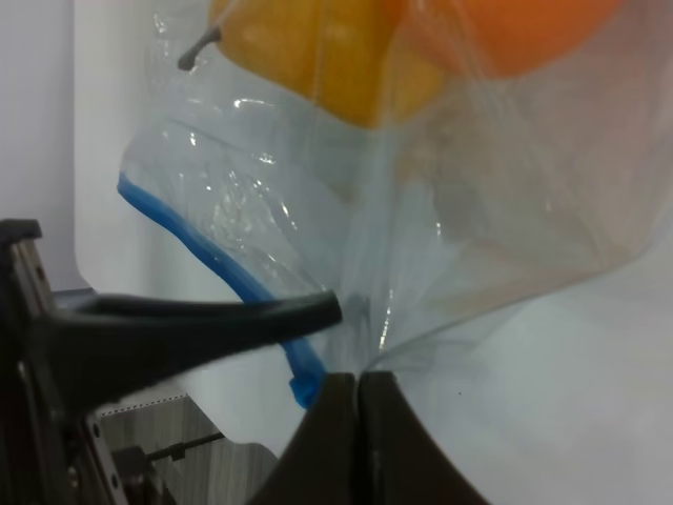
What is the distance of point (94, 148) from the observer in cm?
60.9

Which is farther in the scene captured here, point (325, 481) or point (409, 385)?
point (409, 385)

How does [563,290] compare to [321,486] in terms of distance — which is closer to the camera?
[321,486]

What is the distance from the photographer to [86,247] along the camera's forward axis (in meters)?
0.642

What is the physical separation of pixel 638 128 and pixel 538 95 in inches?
1.37

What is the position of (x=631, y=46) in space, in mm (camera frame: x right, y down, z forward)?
(93, -65, 199)

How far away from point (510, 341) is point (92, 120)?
0.494 meters

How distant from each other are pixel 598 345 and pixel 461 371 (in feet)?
0.207

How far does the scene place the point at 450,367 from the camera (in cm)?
27.0

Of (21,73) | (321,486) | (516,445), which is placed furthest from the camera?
(21,73)

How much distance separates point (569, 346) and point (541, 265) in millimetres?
31

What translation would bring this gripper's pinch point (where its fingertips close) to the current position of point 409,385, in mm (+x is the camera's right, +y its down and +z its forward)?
(29, 28, 167)

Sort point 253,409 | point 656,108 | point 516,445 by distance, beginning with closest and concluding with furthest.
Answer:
1. point 656,108
2. point 516,445
3. point 253,409

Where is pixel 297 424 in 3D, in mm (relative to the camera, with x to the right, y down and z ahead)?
(-22, 98, 369)

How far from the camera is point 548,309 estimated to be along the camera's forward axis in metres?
0.234

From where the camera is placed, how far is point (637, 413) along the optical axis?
0.212 meters

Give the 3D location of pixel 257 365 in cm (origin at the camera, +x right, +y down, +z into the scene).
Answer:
(-4.9, 6.9, 40.1)

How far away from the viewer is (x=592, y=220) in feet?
0.695

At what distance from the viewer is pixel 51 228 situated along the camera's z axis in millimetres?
717

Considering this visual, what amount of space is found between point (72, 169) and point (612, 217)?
0.625 metres

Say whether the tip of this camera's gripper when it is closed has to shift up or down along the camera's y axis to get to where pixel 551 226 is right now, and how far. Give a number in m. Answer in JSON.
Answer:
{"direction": "up", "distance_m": 0.041}

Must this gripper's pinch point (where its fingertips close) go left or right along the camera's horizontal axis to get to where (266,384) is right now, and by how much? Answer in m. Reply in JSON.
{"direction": "left", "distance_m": 0.047}

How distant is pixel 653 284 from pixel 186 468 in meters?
1.886

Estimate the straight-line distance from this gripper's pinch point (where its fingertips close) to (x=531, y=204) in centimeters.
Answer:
13.2

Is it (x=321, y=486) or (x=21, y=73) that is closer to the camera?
(x=321, y=486)

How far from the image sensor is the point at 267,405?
394 millimetres

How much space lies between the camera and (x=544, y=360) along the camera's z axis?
0.780 ft
